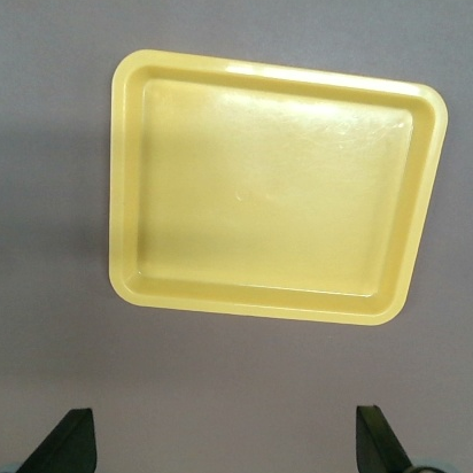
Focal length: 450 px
Up/down to aim the gripper at the yellow tray near x=271, y=185 (camera frame)	up
remaining stroke from fingertips to the yellow tray near x=271, y=185 (cm)	33
L/R of the yellow tray near x=271, y=185 w.r.t. gripper	right
